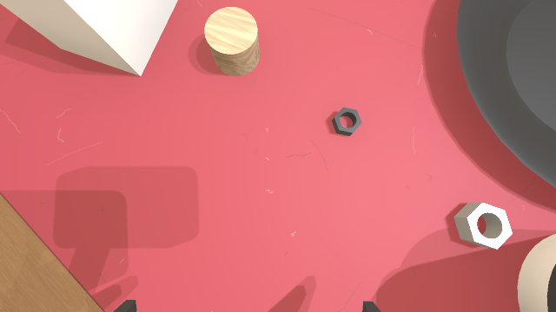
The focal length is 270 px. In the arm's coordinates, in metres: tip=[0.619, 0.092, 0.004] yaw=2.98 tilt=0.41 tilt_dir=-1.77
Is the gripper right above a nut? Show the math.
Nut: pixel (349, 114)
Spot straight below the gripper: (255, 280)
Offset right in the picture ≈ 0.049 m
Offset up in the picture ≈ 0.085 m
Picture right, in the arm's axes = (cos(yaw), sin(yaw)) = (cos(2.98), sin(2.98)) = (-0.987, 0.161)
Picture up, in the arm's axes = (-sin(yaw), cos(yaw)) = (-0.161, -0.987)
Move = offset right · picture right + offset up · picture up = 0.049 · (-0.987, 0.161) + 0.085 · (-0.161, -0.987) = (-0.062, -0.076) m
New position = tip + move = (0.619, 0.092) + (-0.062, -0.076) = (0.557, 0.016) m
Length of the move = √((-0.062)² + (-0.076)²) = 0.098 m
Lined up (within 0.02 m)? 0.098 ≥ 0.02, so no
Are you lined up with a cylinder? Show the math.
Cylinder: pixel (233, 40)
Spot straight below the gripper: (255, 280)
Offset right in the picture ≈ -0.012 m
Offset up in the picture ≈ 0.116 m
Picture right, in the arm's axes = (cos(yaw), sin(yaw)) = (cos(2.98), sin(2.98)) = (-0.987, 0.161)
Picture up, in the arm's axes = (-sin(yaw), cos(yaw)) = (-0.161, -0.987)
Move = offset right · picture right + offset up · picture up = -0.012 · (-0.987, 0.161) + 0.116 · (-0.161, -0.987) = (-0.007, -0.116) m
New position = tip + move = (0.619, 0.092) + (-0.007, -0.116) = (0.612, -0.024) m
Length of the move = √((-0.007)² + (-0.116)²) = 0.116 m
Lined up (within 0.02 m)? 0.116 ≥ 0.02, so no
